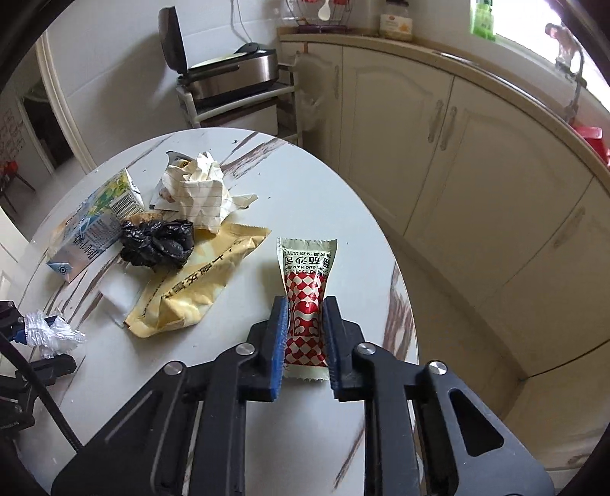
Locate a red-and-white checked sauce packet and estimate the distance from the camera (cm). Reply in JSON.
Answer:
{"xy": [307, 279], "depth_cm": 12.1}

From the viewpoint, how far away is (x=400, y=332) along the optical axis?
0.12m

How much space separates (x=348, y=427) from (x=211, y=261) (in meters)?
0.13

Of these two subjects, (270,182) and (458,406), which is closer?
(458,406)

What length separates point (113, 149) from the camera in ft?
2.36

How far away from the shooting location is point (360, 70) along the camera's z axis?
61.0 cm

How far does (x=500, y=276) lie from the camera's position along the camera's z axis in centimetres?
54.3

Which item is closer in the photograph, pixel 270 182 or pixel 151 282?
pixel 151 282

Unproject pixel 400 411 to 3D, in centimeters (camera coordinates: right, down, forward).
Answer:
(2.6, 4.5, 4.7)

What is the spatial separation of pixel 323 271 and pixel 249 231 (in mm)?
60

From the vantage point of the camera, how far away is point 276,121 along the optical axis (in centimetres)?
87.6

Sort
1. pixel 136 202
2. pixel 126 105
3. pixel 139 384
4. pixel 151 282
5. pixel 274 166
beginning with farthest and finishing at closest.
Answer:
pixel 126 105 → pixel 274 166 → pixel 136 202 → pixel 151 282 → pixel 139 384

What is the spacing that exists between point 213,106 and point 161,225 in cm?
74.3

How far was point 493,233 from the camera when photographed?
20.37 inches

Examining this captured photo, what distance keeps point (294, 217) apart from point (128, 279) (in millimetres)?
134

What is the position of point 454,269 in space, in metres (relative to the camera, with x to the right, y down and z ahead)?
(0.556, 0.089, 0.725)

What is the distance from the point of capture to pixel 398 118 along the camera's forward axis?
61.8cm

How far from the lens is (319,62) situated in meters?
0.72
